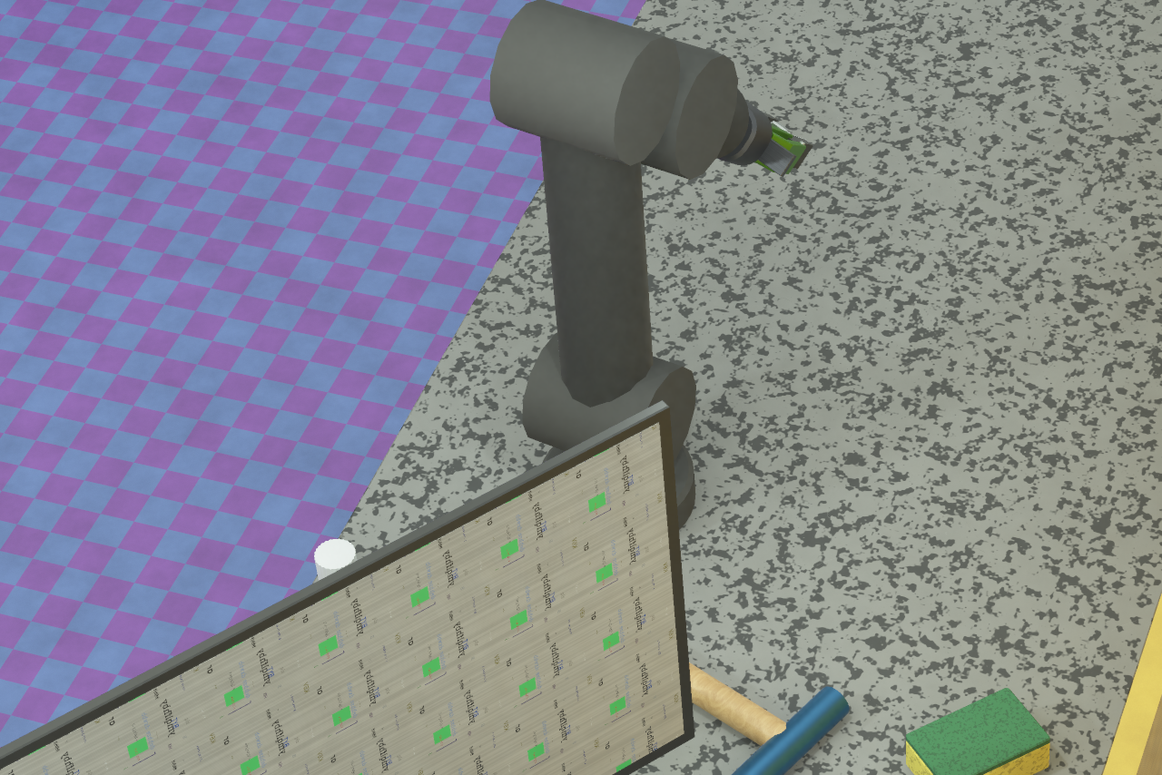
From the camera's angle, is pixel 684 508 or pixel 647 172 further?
pixel 647 172

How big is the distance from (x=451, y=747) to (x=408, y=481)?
577 mm

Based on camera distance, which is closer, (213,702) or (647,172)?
(213,702)

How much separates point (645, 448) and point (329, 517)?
5.153ft

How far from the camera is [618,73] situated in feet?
7.432

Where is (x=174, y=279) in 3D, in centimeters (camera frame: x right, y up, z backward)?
(-49.3, 13.2, -388.6)

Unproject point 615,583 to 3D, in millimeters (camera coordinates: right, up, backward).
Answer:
(23, -128, -2104)

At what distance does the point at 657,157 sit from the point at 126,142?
1.825 m

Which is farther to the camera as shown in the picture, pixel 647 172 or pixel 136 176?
pixel 136 176

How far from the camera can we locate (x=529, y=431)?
2543 mm

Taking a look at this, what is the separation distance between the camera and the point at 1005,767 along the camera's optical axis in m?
2.358

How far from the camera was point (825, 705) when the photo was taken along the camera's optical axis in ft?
7.920

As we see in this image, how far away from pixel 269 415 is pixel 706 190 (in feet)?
3.153

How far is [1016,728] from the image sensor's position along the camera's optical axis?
237.3 centimetres

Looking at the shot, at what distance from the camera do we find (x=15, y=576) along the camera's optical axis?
11.634ft

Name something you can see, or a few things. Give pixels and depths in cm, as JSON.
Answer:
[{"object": "sponge", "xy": [980, 740], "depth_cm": 236.7}]

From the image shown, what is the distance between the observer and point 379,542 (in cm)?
260.7

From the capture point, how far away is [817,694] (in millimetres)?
2425
